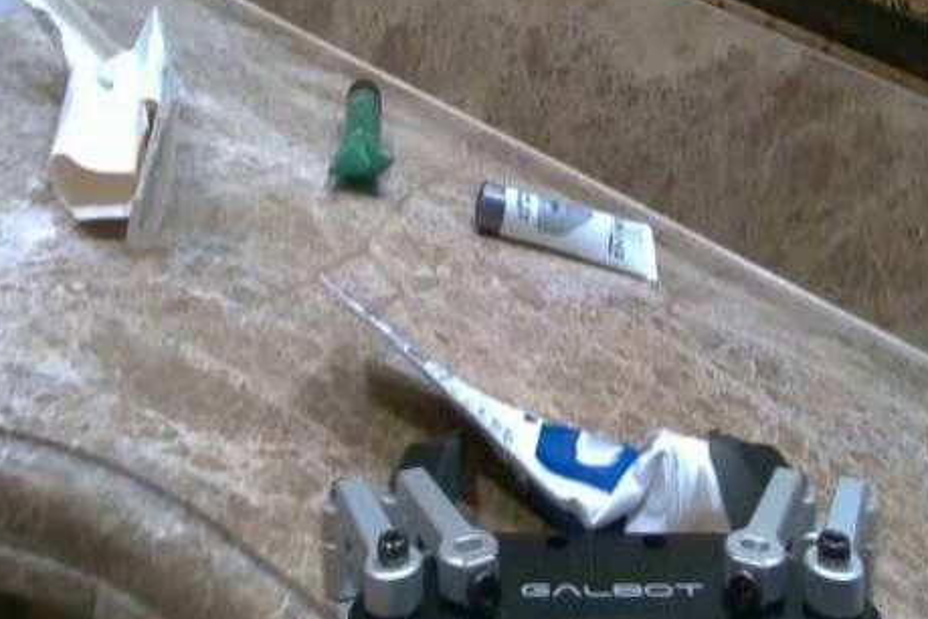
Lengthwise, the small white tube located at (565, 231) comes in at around 11.7 centimeters.
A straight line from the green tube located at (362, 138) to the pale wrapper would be 12.5 centimeters long.
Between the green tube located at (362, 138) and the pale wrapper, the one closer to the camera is the pale wrapper.
